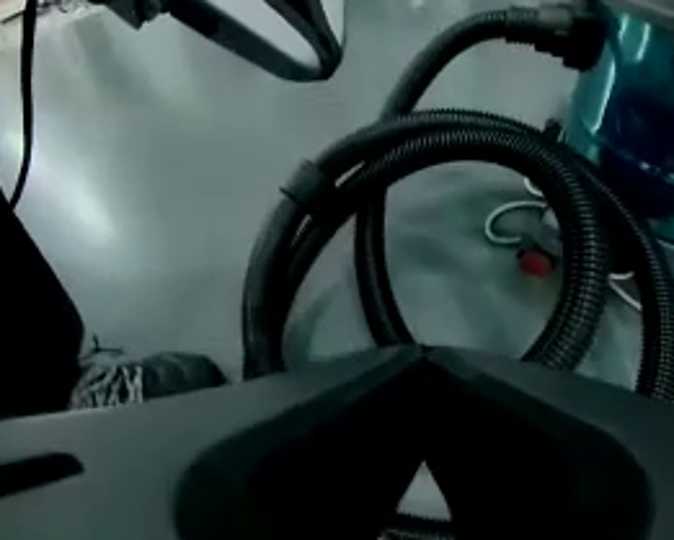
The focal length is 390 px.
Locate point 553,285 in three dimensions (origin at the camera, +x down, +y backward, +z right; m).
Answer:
(0.031, -0.459, 0.273)

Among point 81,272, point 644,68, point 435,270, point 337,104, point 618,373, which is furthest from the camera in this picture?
point 337,104

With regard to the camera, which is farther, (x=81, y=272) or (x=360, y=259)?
(x=81, y=272)

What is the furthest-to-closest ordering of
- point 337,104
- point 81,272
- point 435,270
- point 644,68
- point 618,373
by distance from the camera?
point 337,104 → point 81,272 → point 435,270 → point 618,373 → point 644,68

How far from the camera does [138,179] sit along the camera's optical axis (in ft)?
2.46

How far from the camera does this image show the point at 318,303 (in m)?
0.52

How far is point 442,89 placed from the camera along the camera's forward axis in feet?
2.59

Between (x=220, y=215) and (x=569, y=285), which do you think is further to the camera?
(x=220, y=215)

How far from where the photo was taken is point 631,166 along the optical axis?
327mm

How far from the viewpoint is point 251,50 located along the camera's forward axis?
6.02 inches

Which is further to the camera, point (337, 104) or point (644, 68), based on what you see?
point (337, 104)

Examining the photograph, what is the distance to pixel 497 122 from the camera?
0.35 meters

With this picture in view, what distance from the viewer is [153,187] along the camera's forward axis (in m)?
0.73

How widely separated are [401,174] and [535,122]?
1.389 feet

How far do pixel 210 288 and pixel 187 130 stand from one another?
0.46 meters

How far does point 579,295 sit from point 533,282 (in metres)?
0.21

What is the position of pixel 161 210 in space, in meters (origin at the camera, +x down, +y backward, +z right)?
(-0.092, -0.680, -0.309)

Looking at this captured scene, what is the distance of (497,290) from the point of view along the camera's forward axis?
0.48 meters

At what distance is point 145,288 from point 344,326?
11.90 inches

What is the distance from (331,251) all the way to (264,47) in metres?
0.42

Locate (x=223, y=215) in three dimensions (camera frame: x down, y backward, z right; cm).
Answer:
(-8.3, -64.7, -18.7)

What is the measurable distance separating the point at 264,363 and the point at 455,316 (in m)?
0.23

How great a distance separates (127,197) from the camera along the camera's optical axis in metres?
0.72
